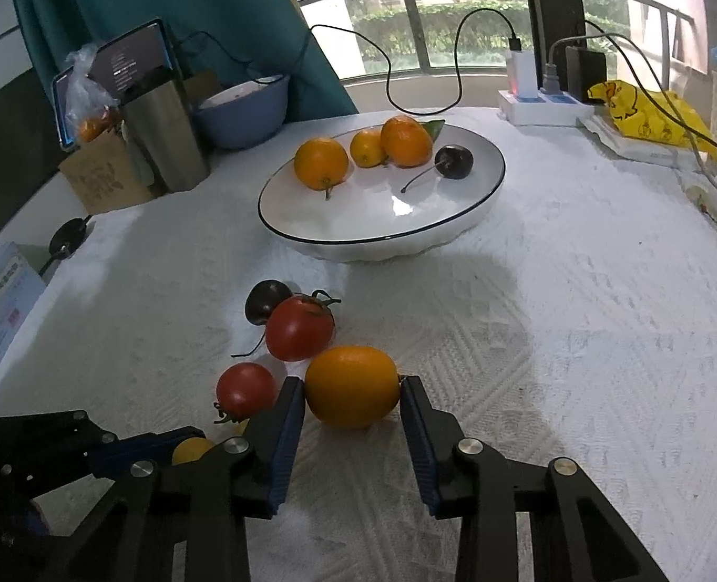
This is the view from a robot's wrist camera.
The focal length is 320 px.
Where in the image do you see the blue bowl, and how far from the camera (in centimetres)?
245,114, 36 cm
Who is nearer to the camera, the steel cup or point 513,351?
Point 513,351
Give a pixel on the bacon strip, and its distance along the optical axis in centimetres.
Not in view
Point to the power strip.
545,101
